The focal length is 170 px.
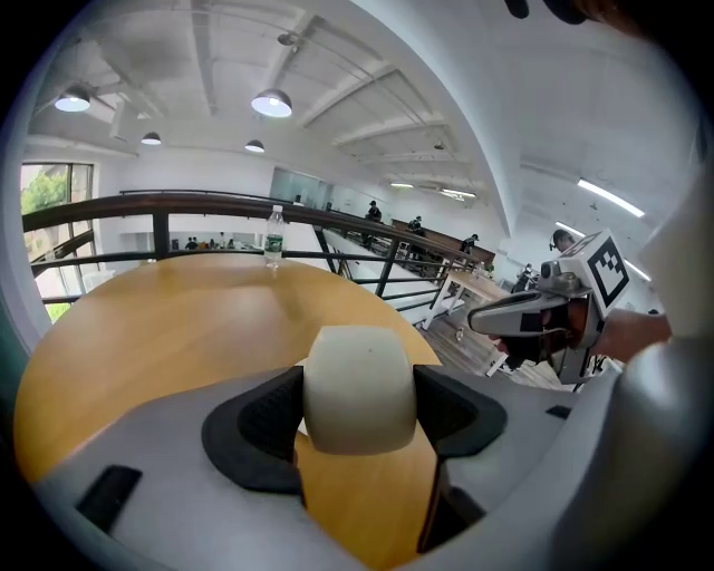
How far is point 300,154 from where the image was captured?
4.755m

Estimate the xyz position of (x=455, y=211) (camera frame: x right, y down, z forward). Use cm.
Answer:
(360.9, -260.7, 534.2)

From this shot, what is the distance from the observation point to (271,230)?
0.549m

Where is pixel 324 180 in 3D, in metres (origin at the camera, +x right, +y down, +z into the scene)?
(-1.194, -3.835, 5.654)

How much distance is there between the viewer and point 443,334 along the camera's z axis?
193.8 centimetres

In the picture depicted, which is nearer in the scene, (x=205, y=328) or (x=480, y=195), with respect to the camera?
(x=205, y=328)

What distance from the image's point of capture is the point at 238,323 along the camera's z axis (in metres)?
0.312

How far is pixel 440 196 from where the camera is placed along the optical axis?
5497 mm

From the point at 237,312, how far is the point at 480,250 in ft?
22.726

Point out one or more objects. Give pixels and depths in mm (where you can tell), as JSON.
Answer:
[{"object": "water bottle", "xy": [275, 236]}, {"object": "cup", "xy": [360, 384], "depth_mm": 85}]

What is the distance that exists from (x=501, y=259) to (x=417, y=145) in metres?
4.501

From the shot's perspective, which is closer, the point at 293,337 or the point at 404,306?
the point at 293,337

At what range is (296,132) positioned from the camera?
4.229 meters

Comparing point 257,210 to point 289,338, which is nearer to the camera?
point 289,338

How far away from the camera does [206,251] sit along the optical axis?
569mm

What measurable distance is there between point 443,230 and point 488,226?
1602 mm

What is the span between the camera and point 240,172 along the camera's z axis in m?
4.026

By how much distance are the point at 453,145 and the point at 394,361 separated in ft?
15.892
